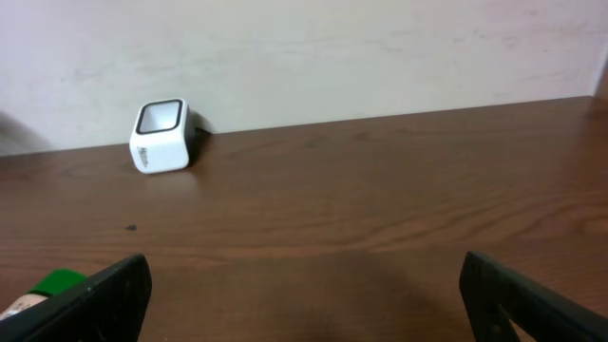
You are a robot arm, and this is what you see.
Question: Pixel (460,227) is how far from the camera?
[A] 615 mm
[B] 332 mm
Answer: B

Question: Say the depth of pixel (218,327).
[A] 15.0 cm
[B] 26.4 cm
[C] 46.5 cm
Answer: B

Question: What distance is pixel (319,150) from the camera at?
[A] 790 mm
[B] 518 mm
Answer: B

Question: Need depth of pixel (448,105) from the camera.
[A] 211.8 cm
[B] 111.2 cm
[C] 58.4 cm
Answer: C

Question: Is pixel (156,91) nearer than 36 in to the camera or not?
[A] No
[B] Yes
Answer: B

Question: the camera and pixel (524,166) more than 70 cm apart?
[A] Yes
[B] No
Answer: B

